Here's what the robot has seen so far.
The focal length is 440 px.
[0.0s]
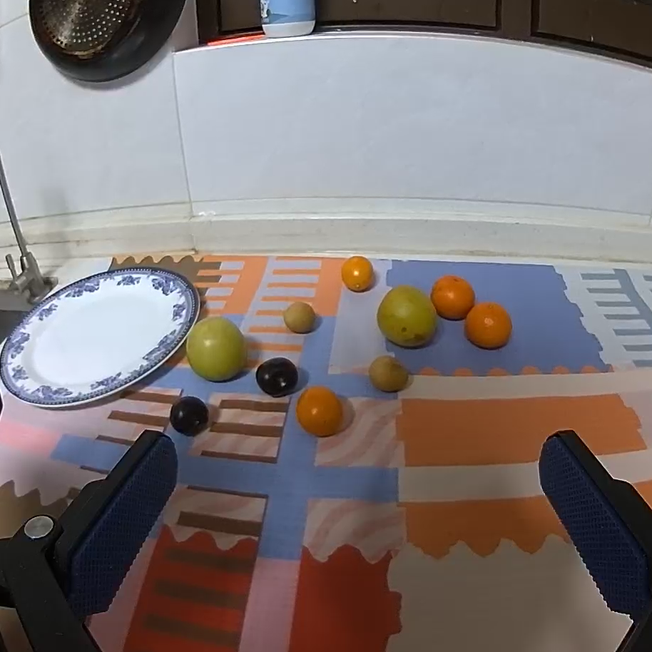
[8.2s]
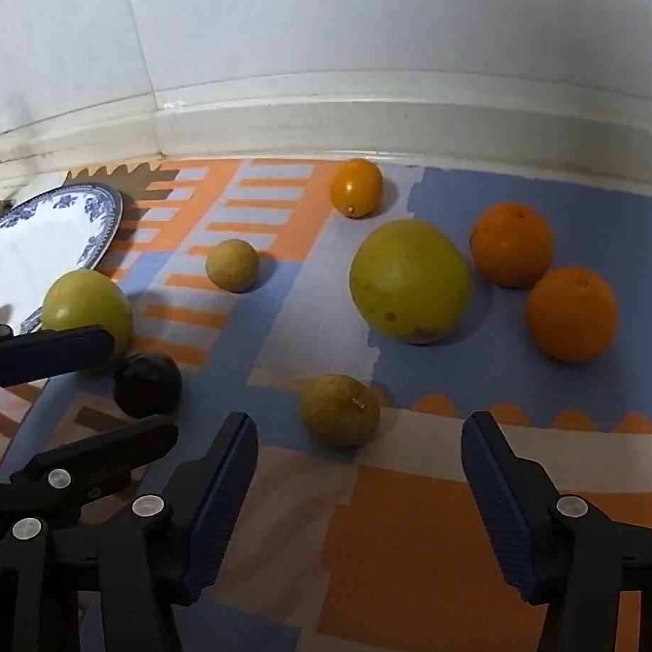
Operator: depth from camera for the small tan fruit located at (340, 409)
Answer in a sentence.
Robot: The camera depth at the small tan fruit located at (340, 409) is 5.6 in.
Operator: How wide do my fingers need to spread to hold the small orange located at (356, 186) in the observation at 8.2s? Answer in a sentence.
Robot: From the image, the width of the small orange located at (356, 186) in the observation at 8.2s is estimated at 1.3 in.
